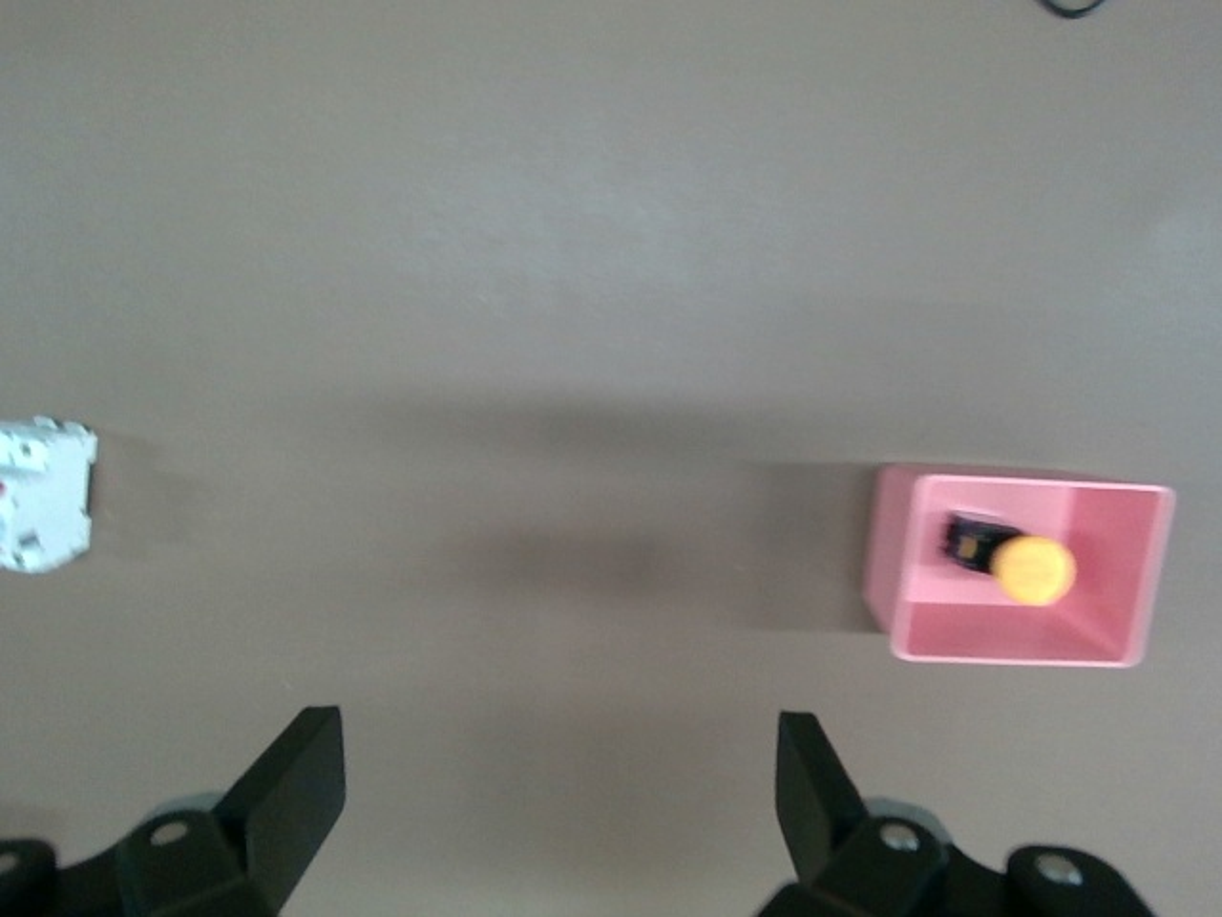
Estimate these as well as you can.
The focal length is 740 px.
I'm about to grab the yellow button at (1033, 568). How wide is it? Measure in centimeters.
Looks like 4.5 centimeters.

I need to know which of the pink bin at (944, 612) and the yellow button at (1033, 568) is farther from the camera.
The pink bin sits farther back.

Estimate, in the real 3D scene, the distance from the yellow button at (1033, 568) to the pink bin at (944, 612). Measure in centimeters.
My estimate is 8.6 centimeters.

